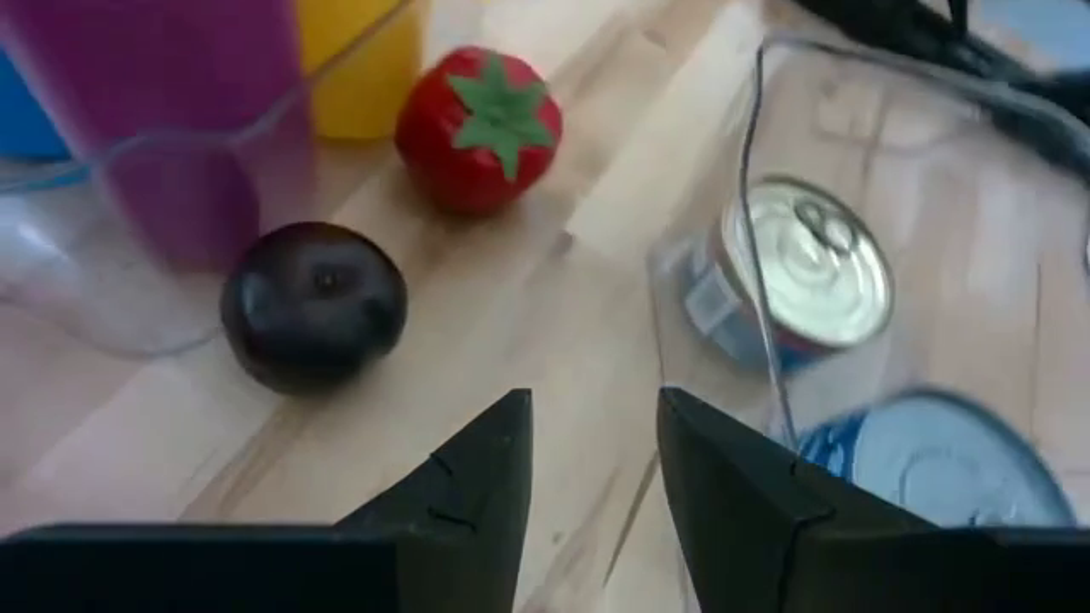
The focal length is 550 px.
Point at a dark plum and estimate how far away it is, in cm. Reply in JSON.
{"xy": [315, 307], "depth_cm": 16.3}
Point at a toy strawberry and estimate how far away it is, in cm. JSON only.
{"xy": [479, 130], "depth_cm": 20.7}
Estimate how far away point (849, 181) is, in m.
0.349
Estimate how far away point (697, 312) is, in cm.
26.7
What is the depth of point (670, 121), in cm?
32.6
